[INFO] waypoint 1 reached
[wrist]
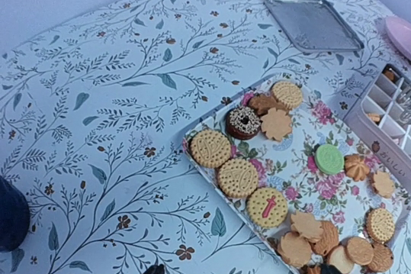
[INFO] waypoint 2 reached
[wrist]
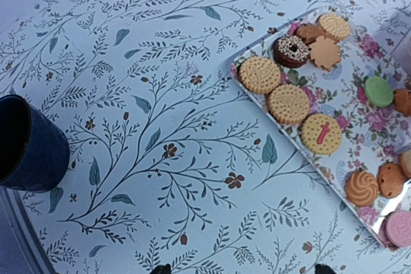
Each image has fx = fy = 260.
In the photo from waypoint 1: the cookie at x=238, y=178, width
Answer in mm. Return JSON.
{"result_mm": 49}
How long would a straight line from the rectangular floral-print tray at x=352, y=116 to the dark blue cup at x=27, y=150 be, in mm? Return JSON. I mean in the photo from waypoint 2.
{"result_mm": 349}
